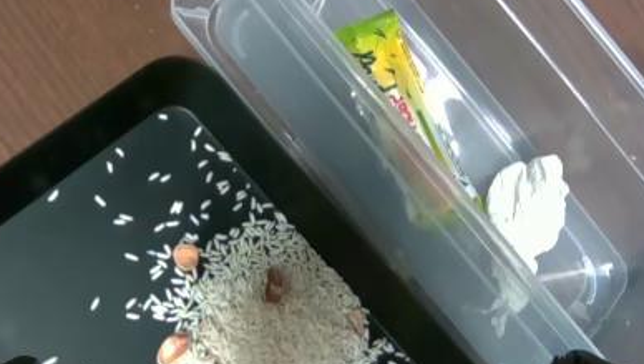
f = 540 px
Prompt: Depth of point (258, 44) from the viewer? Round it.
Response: The camera is 0.30 m from point (258, 44).

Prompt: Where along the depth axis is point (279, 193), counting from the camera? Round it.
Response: I'd say 0.30 m.

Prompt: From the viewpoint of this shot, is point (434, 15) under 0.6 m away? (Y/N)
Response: Y

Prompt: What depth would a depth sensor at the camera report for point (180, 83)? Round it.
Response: I'd say 0.29 m.

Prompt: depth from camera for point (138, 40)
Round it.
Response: I'd estimate 0.31 m.

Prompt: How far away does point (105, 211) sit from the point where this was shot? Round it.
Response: That's 0.28 m.

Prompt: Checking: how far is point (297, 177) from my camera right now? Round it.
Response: Its depth is about 0.29 m.

